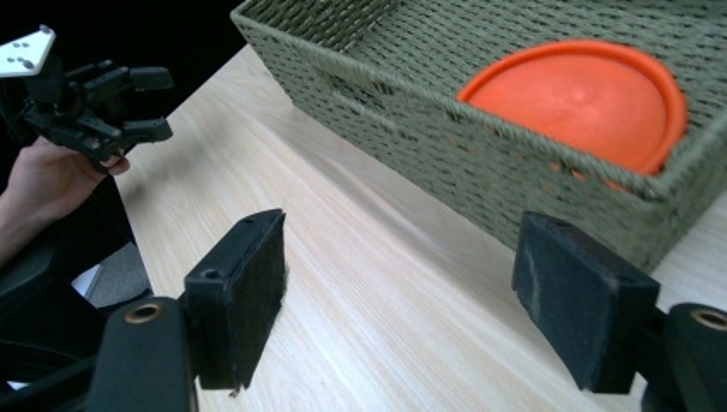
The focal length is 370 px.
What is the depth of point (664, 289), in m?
0.201
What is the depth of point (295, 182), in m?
0.377
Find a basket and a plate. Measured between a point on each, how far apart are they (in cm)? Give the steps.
Basket: pixel (444, 146), depth ≈ 20.8 cm
Plate: pixel (583, 98), depth ≈ 26.0 cm
Difference in the image plane ≈ 11.7 cm
Depth difference = 26.0 − 20.8 = 5.2 cm
Straight-line distance = √(difference in the image plane² + depth difference²) = √(11.7² + 5.2²) = 12.8 cm
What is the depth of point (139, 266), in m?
1.589
